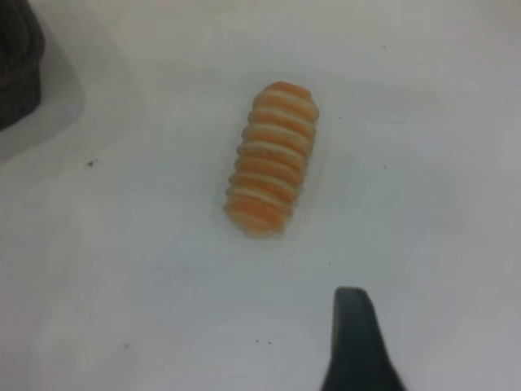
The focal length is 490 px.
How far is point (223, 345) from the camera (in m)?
0.405
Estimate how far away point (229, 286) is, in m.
0.423
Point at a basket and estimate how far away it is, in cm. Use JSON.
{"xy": [17, 74], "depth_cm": 43.1}
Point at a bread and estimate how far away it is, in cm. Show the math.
Position in the image: (270, 156)
Edge pixels: (252, 234), (293, 84)
Size in pixels = sqrt((293 - 252)**2 + (234 - 84)**2) = 156 px
True size ~ 14.5 cm
Depth = focal length * true size / size in pixels = 490 * 14.5 / 156 = 45.5 cm
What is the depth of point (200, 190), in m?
0.459
